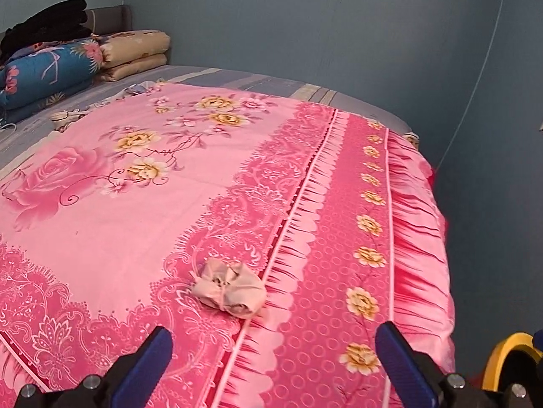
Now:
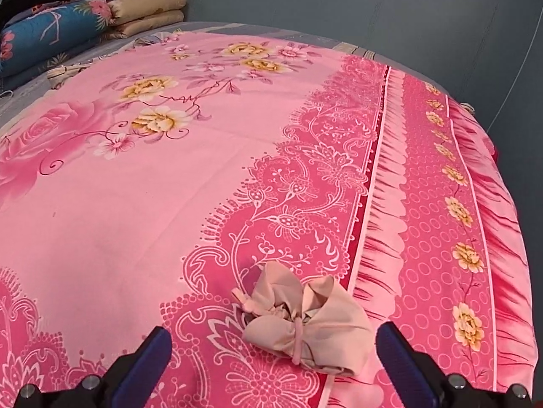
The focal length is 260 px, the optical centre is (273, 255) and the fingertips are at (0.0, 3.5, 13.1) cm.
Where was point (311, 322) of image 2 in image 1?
[229, 285]
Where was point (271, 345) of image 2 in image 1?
[207, 295]
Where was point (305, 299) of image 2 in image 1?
[228, 275]
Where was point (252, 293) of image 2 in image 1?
[201, 275]
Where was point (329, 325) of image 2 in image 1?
[238, 286]
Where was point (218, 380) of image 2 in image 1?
[179, 321]
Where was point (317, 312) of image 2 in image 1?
[234, 281]
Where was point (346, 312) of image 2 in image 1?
[249, 280]
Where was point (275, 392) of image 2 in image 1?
[212, 329]
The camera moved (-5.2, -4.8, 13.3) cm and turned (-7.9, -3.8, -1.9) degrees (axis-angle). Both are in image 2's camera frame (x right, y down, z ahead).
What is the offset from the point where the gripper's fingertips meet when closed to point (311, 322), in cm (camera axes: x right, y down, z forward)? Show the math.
Same point in image 1: (229, 285)
Lens distortion: small
Without the rotation = (229, 285) rotated by (7.9, 3.8, 1.9) degrees = (246, 248)
Parallax in y = 248 - 322 = -74 px
Pixels from centre = 248 - 255 = -7 px
Depth = (focal length * move down - pixels from centre * move ahead) / parallax = (260 * (-4.8) - (-7) * 13.3) / (-74) = (-1248 - (-93.1)) / (-74) = -1154.9 / (-74) = 15.6 cm
Right of the camera ~ 2.3 cm
Down from the camera ~ 4.2 cm
From the fingertips = (right, down, depth) - fingertips = (2.3, 4.2, 15.6) - (0.0, 3.5, 13.1) = (2.3, 0.7, 2.5) cm
Would the fingertips close on that exact spot? no
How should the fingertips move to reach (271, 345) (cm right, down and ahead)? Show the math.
Same point in image 1: (207, 295)
Lens distortion: small
Without the rotation = (207, 295) rotated by (7.9, 3.8, 1.9) degrees = (225, 257)
Parallax in y = 257 - 345 = -88 px
Pixels from centre = 257 - 255 = 2 px
Depth = (focal length * move down - pixels from centre * move ahead) / parallax = (260 * (-4.8) - 2 * 13.3) / (-88) = (-1248 - 26.6) / (-88) = -1274.6 / (-88) = 14.5 cm
Right of the camera ~ -0.1 cm
Down from the camera ~ 5.2 cm
From the fingertips = (right, down, depth) - fingertips = (-0.1, 5.2, 14.5) - (0.0, 3.5, 13.1) = (-0.1, 1.7, 1.4) cm
Would the fingertips close on that exact spot? no
